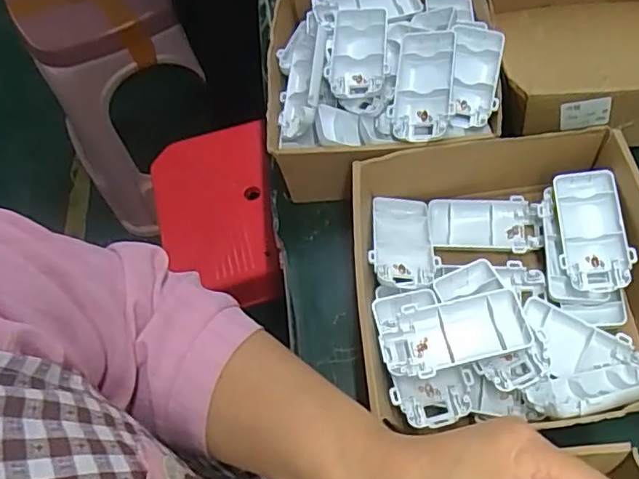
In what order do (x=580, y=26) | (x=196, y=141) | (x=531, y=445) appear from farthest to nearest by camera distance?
(x=196, y=141) → (x=580, y=26) → (x=531, y=445)

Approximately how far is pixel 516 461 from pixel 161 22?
3.641 ft

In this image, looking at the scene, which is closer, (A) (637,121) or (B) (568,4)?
(A) (637,121)

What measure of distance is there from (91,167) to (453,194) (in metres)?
1.03

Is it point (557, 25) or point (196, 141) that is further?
point (196, 141)

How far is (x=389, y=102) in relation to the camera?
0.45 m

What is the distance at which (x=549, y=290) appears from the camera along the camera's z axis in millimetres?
408

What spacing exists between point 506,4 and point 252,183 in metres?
0.46

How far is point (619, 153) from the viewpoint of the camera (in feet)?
1.34

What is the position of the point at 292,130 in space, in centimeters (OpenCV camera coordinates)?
(-1.9, -8.7, 47.3)

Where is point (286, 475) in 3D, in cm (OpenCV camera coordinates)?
(-1.6, 12.4, 30.9)

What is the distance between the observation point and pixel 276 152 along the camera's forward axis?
0.45 m

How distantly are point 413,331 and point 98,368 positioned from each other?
0.603 ft

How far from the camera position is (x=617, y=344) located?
37.8cm

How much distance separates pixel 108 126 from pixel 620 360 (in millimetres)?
1076

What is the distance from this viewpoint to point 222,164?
3.076 feet

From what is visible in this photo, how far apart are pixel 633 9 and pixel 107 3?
38.81 inches

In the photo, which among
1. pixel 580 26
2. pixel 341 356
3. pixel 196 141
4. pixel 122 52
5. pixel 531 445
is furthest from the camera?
pixel 122 52

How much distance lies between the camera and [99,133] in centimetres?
122.3

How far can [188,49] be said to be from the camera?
1.20 meters

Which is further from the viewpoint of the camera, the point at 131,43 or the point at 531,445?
the point at 131,43

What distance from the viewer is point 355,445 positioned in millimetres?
285

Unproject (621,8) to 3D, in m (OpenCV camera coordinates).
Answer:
(0.312, -0.240, 0.561)
